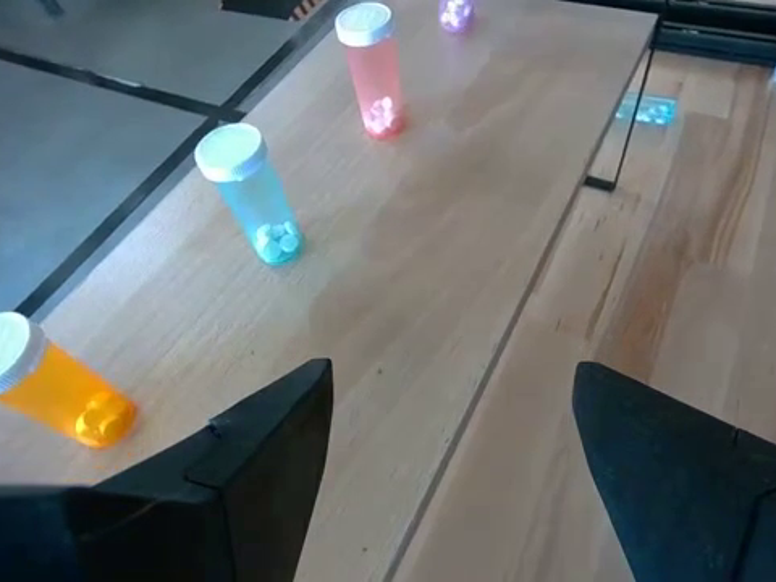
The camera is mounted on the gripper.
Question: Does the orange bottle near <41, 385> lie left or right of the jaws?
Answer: left

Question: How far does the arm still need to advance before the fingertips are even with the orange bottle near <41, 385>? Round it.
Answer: I'd say 2 in.

